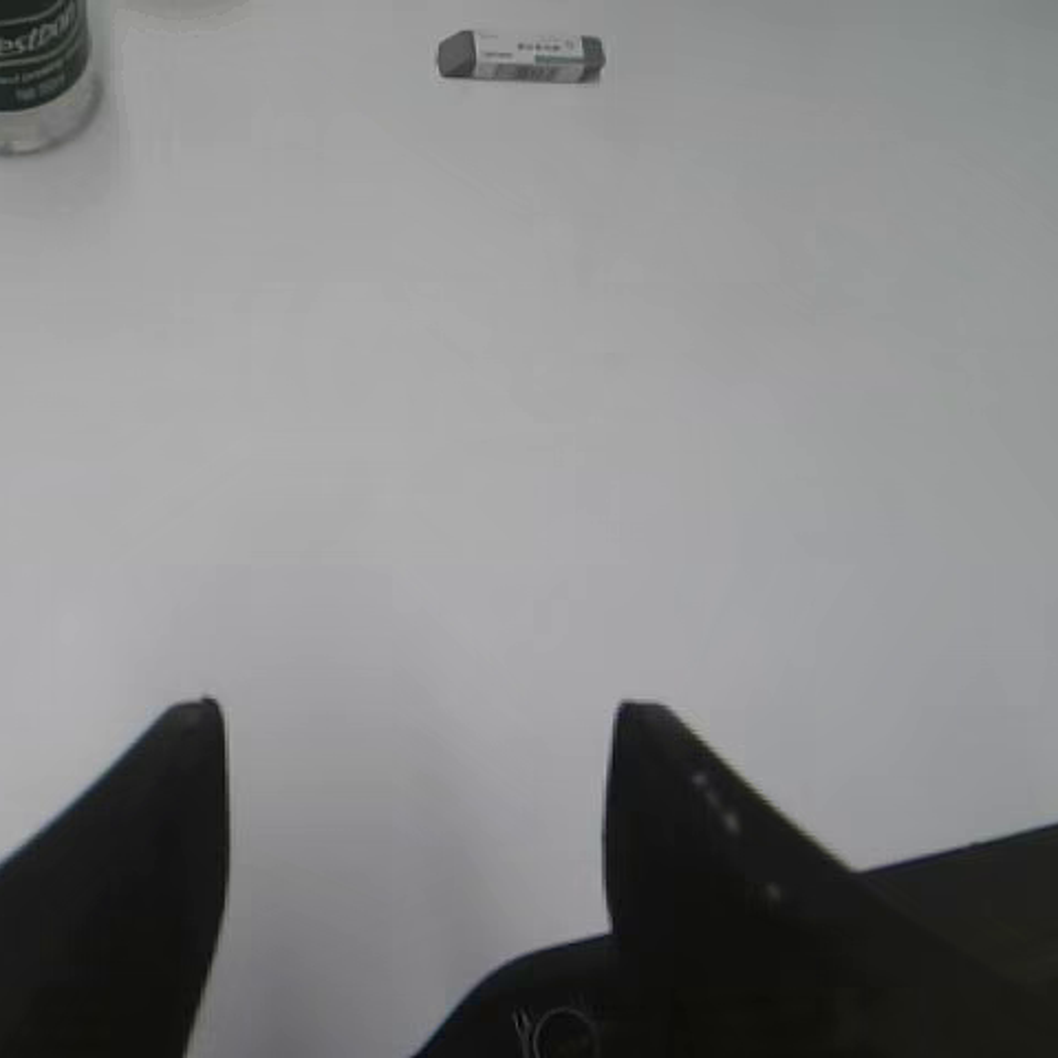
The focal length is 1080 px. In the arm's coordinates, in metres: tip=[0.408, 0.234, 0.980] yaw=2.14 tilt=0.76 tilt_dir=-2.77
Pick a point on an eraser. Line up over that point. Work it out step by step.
Eraser: pixel (523, 54)
Going straight down, the gripper lands at: (266, 859)
Error right in the picture ≈ 0.082 m
Error up in the picture ≈ 0.298 m
Picture right, in the arm's axes = (cos(yaw), sin(yaw)) = (cos(2.14), sin(2.14)) = (-0.539, 0.842)
Picture up, in the arm's axes = (-sin(yaw), cos(yaw)) = (-0.842, -0.539)
Move = error right × picture right + error up × picture up = 0.082 × (-0.539, 0.842) + 0.298 × (-0.842, -0.539) = (-0.295, -0.092) m
Goal = tip + move = (0.408, 0.234) + (-0.295, -0.092) = (0.113, 0.142) m
Length of the move = √((-0.295)² + (-0.092)²) = 0.309 m
Lined up before moving (within 0.02 m)? 0.309 ≥ 0.02, so no
